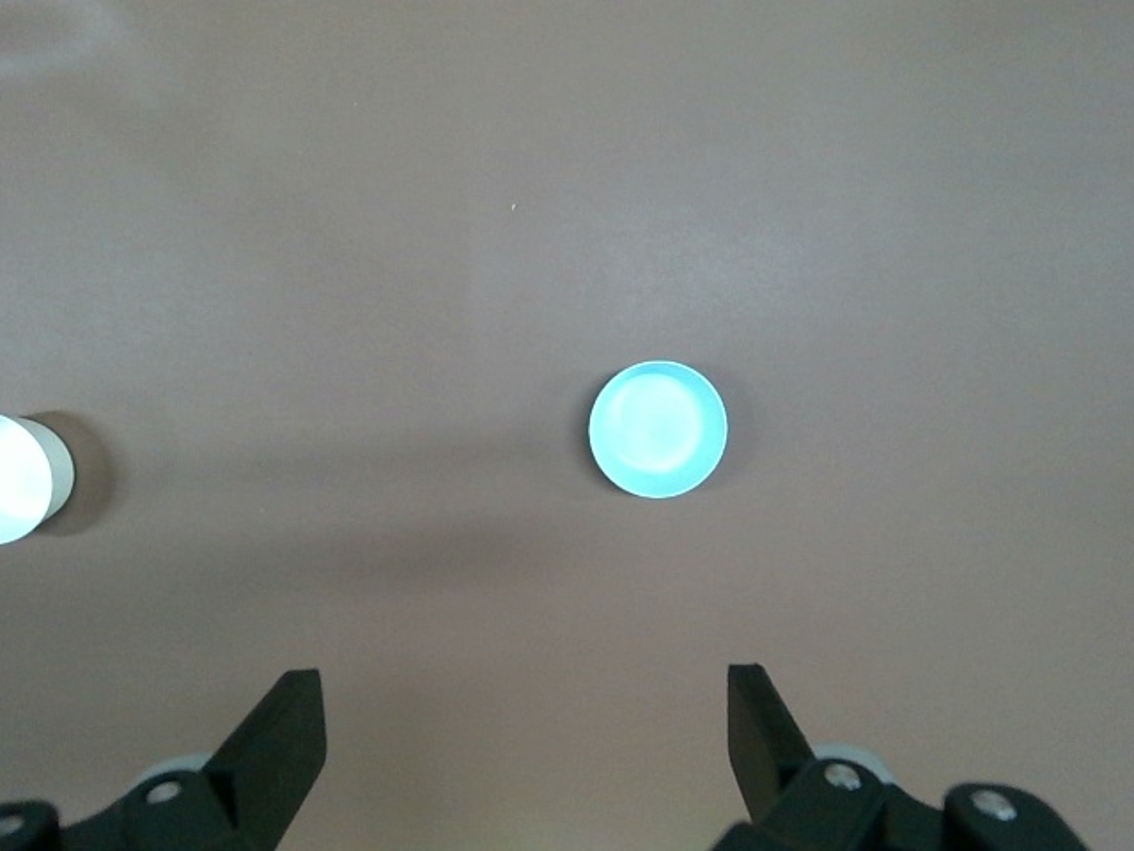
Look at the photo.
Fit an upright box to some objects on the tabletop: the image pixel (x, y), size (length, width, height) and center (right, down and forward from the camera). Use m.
light blue round lid: [658, 429]; [0.119, 0.117, 0.024]; [0.082, 0.004, 0.629] m

